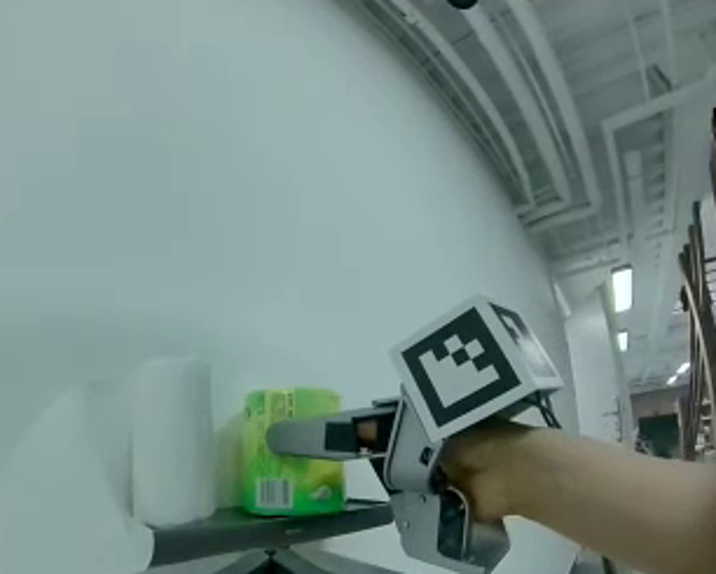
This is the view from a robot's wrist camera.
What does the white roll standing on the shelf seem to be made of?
It seems to be made of paper.
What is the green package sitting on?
A dark shelf
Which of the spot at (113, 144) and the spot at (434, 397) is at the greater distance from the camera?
spot at (113, 144)
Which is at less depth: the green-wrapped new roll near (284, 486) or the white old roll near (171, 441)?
white old roll
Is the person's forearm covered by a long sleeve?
No, the forearm is bare.
